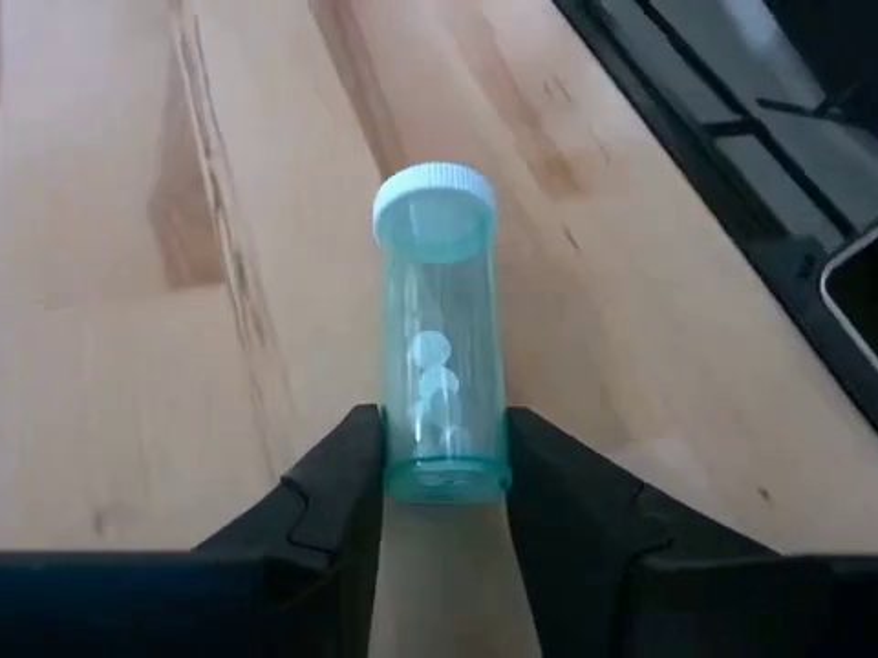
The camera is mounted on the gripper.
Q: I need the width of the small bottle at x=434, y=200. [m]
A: 0.021 m.
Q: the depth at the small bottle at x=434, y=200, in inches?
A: 4.5 in.
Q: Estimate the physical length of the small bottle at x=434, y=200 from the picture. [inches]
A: 2.5 in.
